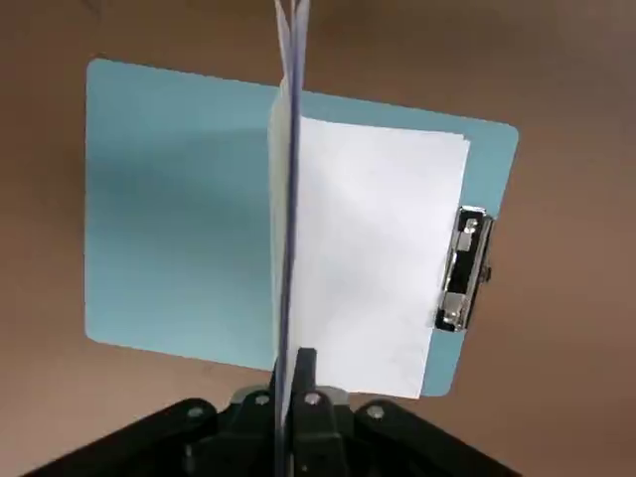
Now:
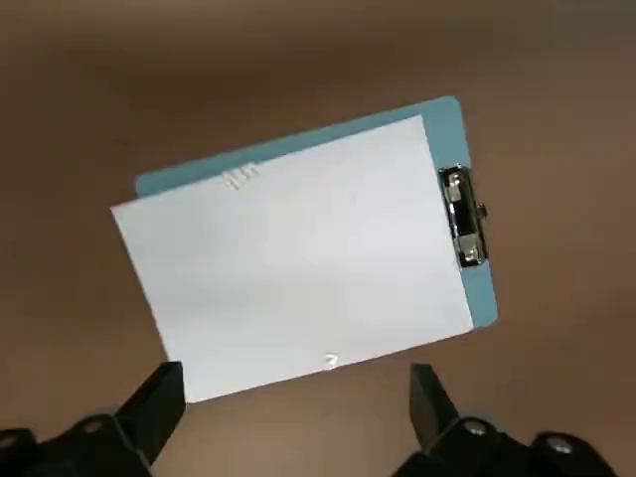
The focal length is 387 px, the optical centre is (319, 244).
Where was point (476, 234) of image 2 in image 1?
[468, 296]
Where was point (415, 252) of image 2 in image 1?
[392, 289]
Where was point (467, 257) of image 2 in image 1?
[446, 318]
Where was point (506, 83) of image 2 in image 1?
[583, 141]
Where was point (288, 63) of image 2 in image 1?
out of view
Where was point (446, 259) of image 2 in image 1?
[423, 311]
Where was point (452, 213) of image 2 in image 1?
[452, 262]
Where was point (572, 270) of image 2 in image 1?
[550, 377]
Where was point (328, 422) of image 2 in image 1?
hidden
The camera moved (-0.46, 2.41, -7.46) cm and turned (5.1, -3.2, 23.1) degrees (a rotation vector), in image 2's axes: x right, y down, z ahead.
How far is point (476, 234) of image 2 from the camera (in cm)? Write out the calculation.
In image 1: (468, 296)
Lens distortion: small
Without the rotation = (468, 296) rotated by (-5.1, 3.2, -23.1) degrees = (510, 263)
Disparity in x = 510 - 476 = 34 px
Pixels from centre = 510 - 319 = 191 px
Depth = (focal length * move right - pixels from centre * move ahead) / disparity = (387 * (-0.46) - 191 * (-7.46)) / 34 = (-178.02 - (-1424.86)) / 34 = 1246.84 / 34 = 36.7 cm
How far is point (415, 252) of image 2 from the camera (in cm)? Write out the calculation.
In image 1: (392, 289)
Lens distortion: small
Without the rotation = (392, 289) rotated by (-5.1, 3.2, -23.1) degrees = (434, 287)
Disparity in y = 287 - 252 = 35 px
Pixels from centre = 287 - 244 = 43 px
Depth = (focal length * move down - pixels from centre * move ahead) / disparity = (387 * 2.41 - 43 * (-7.46)) / 35 = (932.67 - (-320.78)) / 35 = 1253.45 / 35 = 35.8 cm
